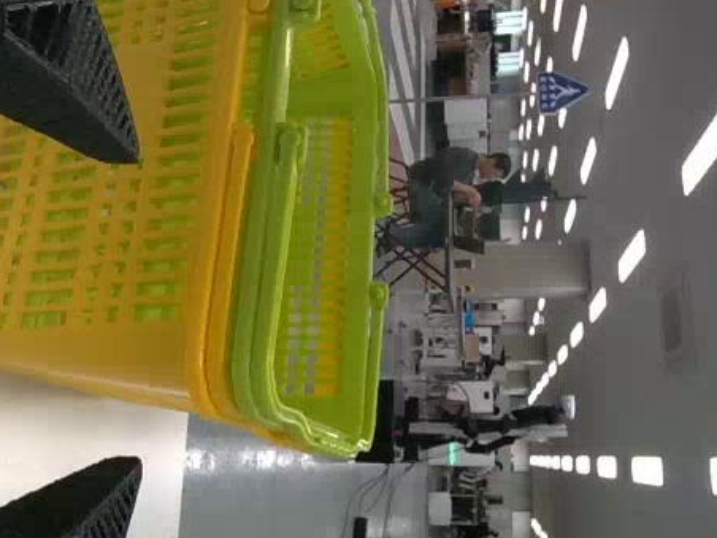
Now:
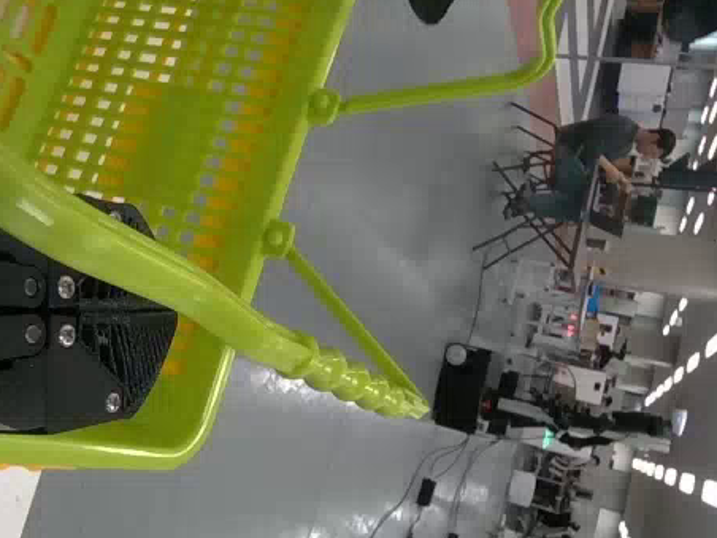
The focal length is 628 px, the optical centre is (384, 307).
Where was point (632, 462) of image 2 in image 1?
[529, 460]
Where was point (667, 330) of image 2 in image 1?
[532, 331]
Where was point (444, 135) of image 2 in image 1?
hidden
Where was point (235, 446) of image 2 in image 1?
[190, 520]
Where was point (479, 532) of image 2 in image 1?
out of view
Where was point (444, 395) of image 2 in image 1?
hidden
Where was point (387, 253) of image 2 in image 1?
hidden
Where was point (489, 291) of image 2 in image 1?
hidden
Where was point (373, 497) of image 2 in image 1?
out of view
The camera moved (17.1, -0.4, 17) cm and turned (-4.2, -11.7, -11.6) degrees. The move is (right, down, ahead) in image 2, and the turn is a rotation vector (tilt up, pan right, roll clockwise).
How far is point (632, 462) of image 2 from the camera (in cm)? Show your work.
Same point in image 1: (529, 460)
Lens distortion: small
With the camera's turn undone = (529, 460) rotated by (4.2, 11.7, 11.6) degrees = (636, 461)
Parallax in x = 636 - 632 = 4 px, too small to triangulate
Estimated depth: about 1009.9 cm
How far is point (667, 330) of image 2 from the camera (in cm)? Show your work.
Same point in image 1: (532, 331)
Lens distortion: small
With the camera's turn undone = (532, 331) rotated by (4.2, 11.7, 11.6) degrees = (671, 330)
Parallax in x = 671 - 667 = 4 px, too small to triangulate
Estimated depth: about 1068.6 cm
